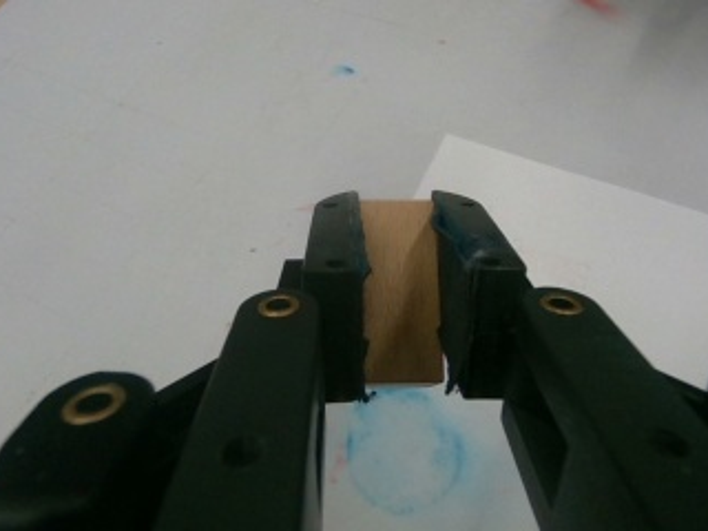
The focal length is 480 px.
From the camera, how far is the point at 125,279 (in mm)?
239

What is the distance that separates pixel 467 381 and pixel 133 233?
0.701ft

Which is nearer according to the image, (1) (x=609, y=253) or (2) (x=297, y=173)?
(1) (x=609, y=253)

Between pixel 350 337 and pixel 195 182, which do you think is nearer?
pixel 350 337

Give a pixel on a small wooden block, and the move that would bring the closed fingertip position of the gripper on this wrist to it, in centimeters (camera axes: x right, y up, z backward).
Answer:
(403, 299), offset (0.3, -1.2, 0.4)

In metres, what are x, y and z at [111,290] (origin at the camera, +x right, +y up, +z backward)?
(-0.118, -0.012, -0.237)

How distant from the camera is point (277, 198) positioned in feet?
0.81

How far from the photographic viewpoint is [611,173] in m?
0.23

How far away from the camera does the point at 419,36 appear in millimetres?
286

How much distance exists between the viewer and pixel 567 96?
0.25m

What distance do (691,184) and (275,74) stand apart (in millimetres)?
230

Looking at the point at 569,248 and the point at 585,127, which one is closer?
the point at 569,248

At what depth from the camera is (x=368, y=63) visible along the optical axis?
0.28 meters

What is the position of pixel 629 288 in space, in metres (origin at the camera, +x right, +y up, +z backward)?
(0.119, -0.010, -0.202)

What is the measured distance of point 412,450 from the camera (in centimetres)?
18.8

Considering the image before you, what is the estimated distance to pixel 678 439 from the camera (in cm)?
5.2

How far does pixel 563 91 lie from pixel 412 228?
0.20 meters

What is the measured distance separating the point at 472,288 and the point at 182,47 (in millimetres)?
297
